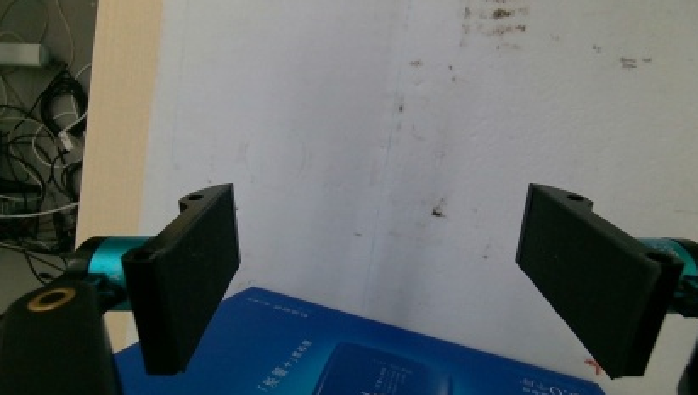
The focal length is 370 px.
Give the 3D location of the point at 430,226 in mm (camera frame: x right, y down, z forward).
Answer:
(56, 20, 254)

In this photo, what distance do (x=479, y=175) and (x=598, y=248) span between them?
0.568ft

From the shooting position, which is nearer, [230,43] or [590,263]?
[590,263]

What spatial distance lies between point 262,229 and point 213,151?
0.247 ft

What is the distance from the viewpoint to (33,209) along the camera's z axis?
1198mm

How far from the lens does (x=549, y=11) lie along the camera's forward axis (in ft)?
0.753

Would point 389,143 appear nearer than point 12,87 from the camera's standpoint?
Yes

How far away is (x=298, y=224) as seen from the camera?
0.279 metres

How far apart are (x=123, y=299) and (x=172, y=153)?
0.260 metres

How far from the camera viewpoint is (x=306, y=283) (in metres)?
0.280

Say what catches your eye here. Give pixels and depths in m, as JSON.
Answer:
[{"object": "blue carton", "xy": [360, 356], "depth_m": 0.209}]

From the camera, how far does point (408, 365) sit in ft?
0.685

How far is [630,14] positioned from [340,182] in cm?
20.6

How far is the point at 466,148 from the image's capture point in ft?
0.807

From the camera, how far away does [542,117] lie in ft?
0.766

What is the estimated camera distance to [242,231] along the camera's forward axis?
292 mm

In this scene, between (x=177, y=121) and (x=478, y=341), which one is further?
(x=177, y=121)

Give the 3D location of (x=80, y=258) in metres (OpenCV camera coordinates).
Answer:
(-0.057, 0.013, 0.077)
